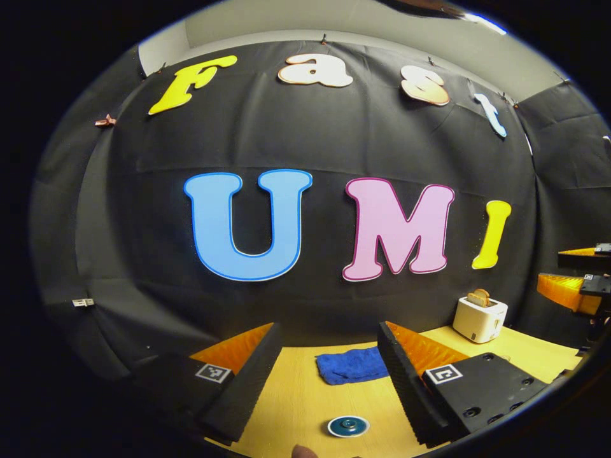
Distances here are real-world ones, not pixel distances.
The straight-line distance between the spot at [324, 179] and the spot at [337, 264] is 24.9 centimeters.
Seen from the camera, the spot at [235, 265] lies at a depth of 49.2 centimeters.
From the viewpoint of this photo, the spot at [384, 107] is 50.1 centimeters away.
